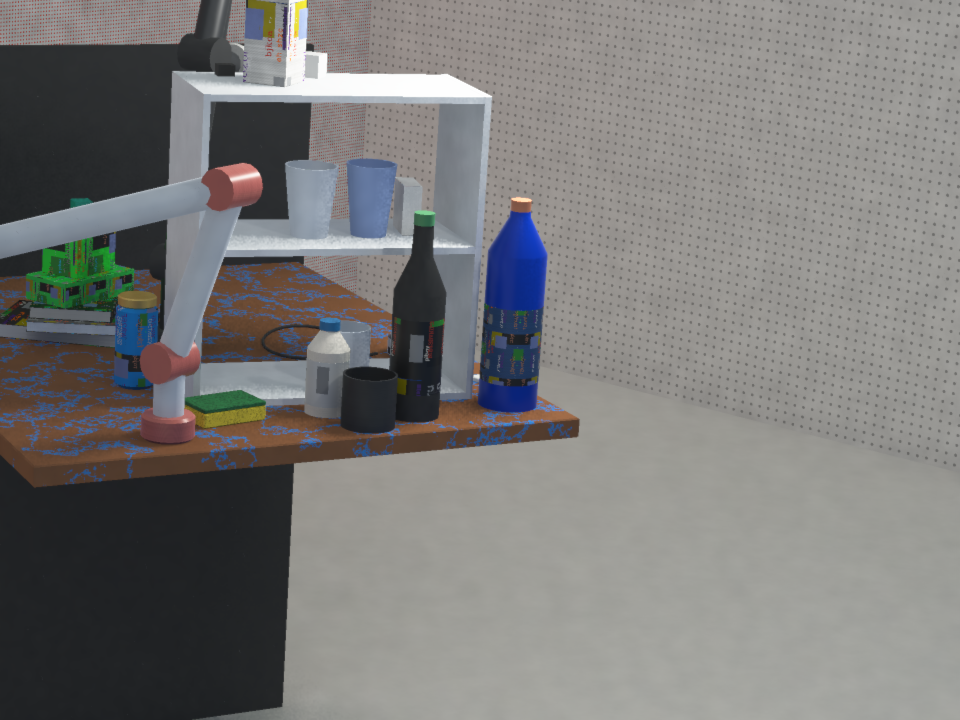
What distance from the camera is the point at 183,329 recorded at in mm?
3333

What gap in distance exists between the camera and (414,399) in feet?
11.632

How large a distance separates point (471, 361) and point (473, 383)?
106 millimetres

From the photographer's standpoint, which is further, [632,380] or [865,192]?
[632,380]

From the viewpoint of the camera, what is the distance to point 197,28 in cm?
376.1

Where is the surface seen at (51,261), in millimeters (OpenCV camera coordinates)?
(-672, -154, 3865)

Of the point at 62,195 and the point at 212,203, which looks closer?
the point at 212,203

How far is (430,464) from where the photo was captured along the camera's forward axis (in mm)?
6288

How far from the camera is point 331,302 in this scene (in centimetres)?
421.9

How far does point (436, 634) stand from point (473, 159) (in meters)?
1.755

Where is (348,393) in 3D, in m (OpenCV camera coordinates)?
(-0.186, 0.047, 3.484)

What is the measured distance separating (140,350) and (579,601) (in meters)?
2.005

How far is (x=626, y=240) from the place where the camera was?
703.1 cm

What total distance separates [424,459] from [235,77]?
9.241 ft

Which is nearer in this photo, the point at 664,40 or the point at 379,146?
the point at 664,40

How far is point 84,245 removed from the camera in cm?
384.9

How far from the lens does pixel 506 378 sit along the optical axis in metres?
3.624
